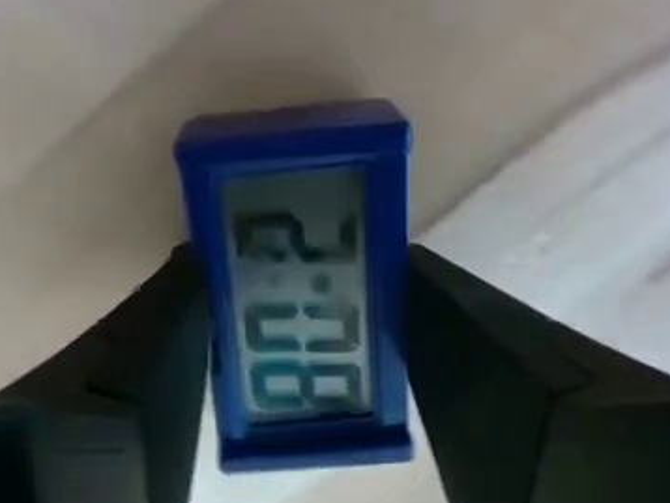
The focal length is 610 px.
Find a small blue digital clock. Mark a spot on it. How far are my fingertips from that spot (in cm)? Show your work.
Where the fingertips would meet: pixel (315, 278), depth ≈ 10.9 cm
Small blue digital clock: pixel (298, 283), depth ≈ 10.1 cm
Forward = object depth - fingertip depth = 10.1 - 10.9 = -0.8 cm
Right of the fingertips ≈ -0.4 cm
Down from the fingertips ≈ -0.1 cm
Distance = sqrt(forward^2 + right^2 + down^2) = sqrt((-0.8)^2 + (-0.4)^2 + (-0.1)^2) = 0.9 cm
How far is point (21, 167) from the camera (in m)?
0.107
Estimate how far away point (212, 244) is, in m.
0.096
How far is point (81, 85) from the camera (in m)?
0.103
